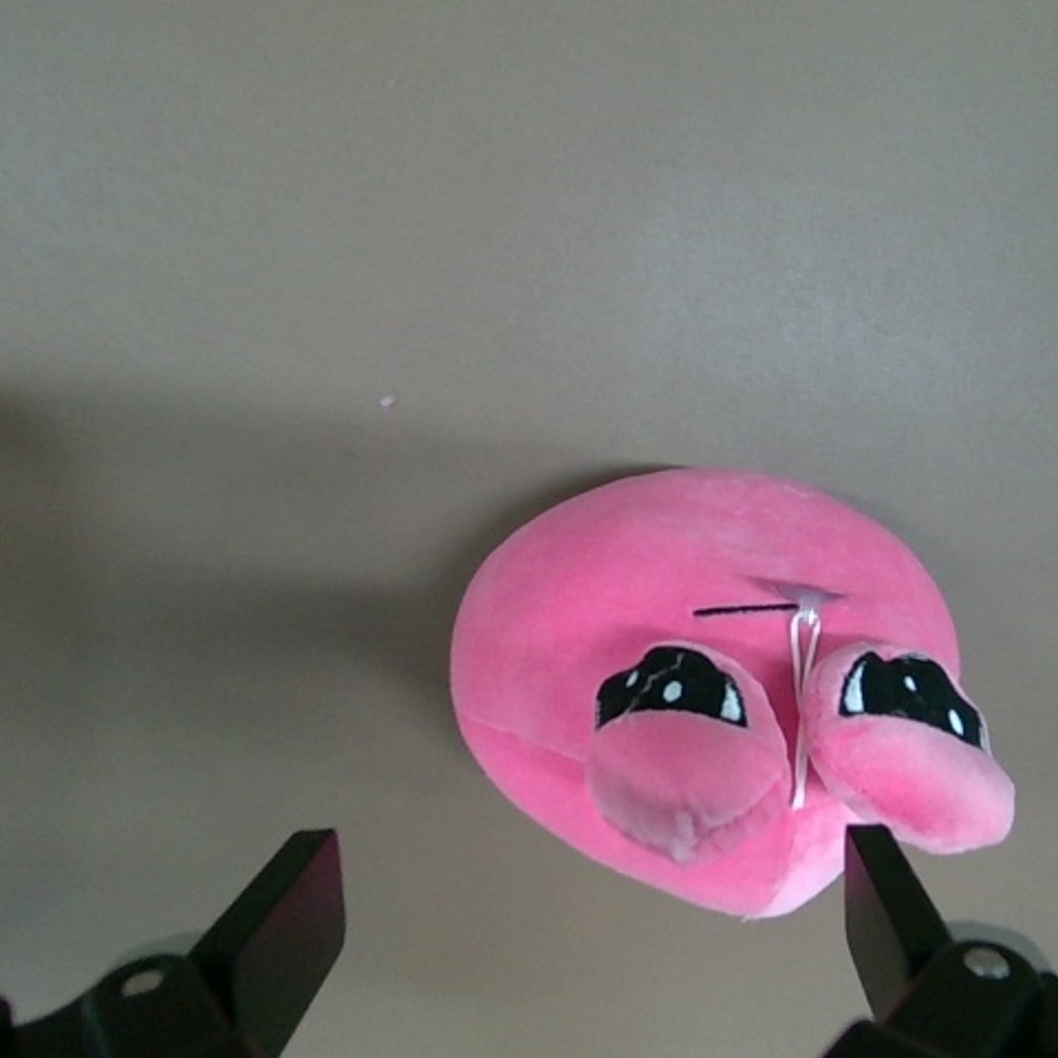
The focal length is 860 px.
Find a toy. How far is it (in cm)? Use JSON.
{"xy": [706, 662], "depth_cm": 22.7}
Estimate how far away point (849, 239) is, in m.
0.358
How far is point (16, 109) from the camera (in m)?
0.317
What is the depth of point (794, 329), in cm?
36.3
